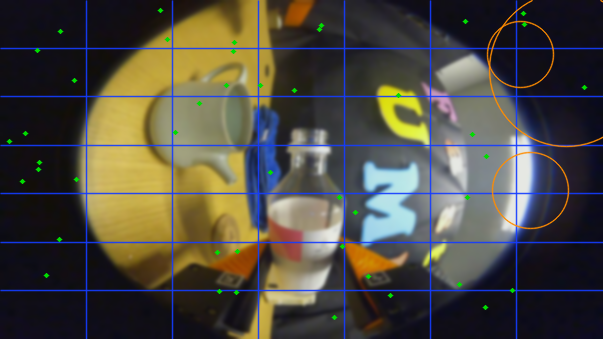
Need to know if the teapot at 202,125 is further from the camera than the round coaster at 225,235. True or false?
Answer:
false
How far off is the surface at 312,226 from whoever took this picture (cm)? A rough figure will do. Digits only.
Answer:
9
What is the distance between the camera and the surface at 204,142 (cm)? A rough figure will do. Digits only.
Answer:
7
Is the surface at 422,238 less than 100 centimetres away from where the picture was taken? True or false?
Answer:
true
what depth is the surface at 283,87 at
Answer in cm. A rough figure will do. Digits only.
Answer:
54
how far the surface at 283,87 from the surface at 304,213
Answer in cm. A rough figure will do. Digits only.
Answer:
64
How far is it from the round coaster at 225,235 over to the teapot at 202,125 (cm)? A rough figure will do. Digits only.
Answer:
16
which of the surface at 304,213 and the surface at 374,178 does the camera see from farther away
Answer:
surface at 374,178
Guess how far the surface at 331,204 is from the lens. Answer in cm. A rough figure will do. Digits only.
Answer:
10
